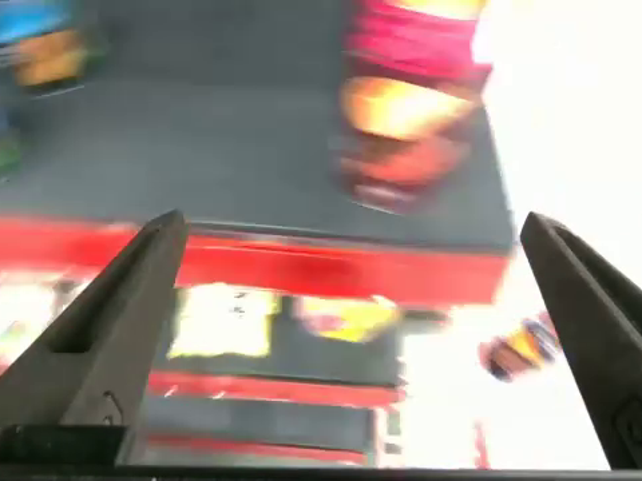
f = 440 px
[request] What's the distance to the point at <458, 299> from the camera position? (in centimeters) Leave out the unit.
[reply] 28.1
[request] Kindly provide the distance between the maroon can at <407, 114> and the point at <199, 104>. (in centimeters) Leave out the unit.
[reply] 17.0
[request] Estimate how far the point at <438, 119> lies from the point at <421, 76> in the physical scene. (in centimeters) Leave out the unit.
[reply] 2.8
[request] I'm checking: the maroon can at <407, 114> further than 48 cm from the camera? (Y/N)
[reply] N
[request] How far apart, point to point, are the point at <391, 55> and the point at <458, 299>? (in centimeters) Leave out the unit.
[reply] 16.2
